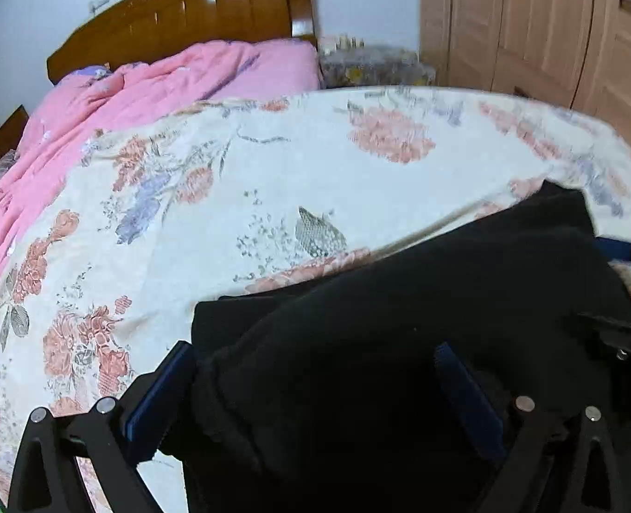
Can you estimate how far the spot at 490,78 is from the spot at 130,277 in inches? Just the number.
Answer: 46.3
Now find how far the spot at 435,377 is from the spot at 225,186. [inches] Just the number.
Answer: 9.4
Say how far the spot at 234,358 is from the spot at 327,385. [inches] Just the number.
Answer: 1.3
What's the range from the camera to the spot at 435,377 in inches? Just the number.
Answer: 3.4
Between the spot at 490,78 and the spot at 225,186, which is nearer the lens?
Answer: spot at 225,186
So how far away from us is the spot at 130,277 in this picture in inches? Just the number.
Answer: 8.4
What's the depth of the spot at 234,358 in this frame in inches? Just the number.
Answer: 3.7
